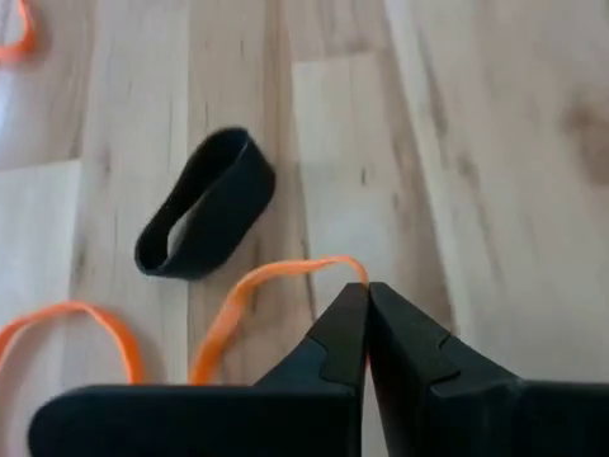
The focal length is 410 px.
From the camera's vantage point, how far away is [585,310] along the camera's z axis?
4.85 inches

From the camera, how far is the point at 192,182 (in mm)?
137

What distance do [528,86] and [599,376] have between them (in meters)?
0.106

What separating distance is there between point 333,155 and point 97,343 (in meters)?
0.105

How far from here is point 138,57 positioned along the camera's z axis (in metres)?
0.184

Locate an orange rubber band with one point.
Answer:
[236,297]

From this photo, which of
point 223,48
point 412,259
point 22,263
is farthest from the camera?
point 223,48

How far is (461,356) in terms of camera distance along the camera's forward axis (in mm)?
65

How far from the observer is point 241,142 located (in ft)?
0.462

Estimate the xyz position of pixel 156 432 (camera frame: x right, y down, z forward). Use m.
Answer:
(-0.013, 0.018, 0.036)

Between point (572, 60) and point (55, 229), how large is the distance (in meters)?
0.210

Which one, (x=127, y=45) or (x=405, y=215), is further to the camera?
(x=127, y=45)

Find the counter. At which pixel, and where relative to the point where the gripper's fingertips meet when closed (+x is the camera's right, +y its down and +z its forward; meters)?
(532, 151), offset (0.065, -0.048, 0.035)

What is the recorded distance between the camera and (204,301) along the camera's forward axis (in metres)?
0.142

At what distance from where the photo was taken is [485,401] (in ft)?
0.137

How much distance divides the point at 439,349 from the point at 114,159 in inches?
5.83

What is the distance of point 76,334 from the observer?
5.71 inches

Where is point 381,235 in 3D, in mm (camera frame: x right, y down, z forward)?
(27, 2, 141)
